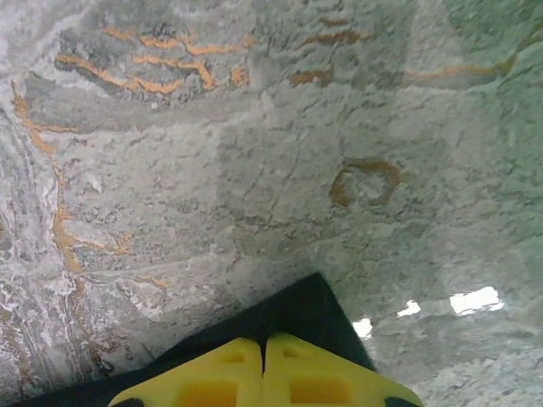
Prompt: Tell me if the surface at (486, 9) is nearer to the camera than 50 millimetres.
Response: no

Prompt: How far is the surface at (25, 97) away from the surface at (313, 193)? Tell me briefly.
Response: I'd say 67 millimetres.

Prompt: what's the real distance the surface at (463, 279) to the surface at (335, 163)
Tell me briefly.
Response: It comes to 40 millimetres.

